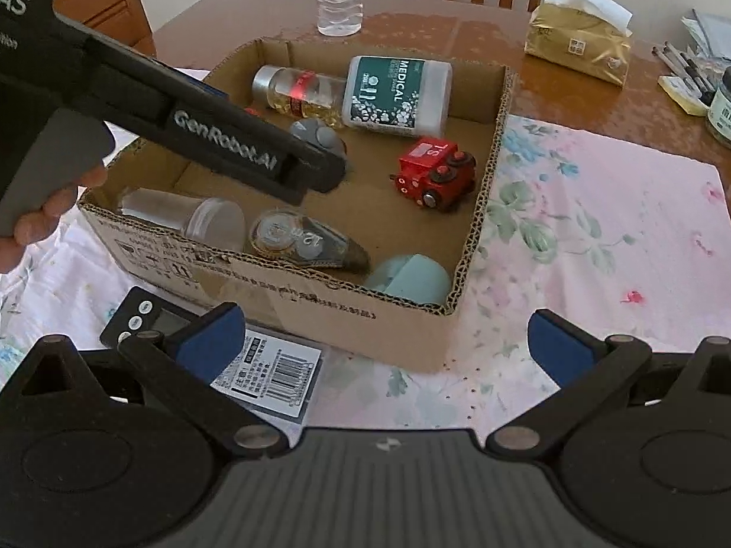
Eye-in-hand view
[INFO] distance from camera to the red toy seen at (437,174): 29.4 centimeters
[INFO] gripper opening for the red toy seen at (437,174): 5.1 centimeters
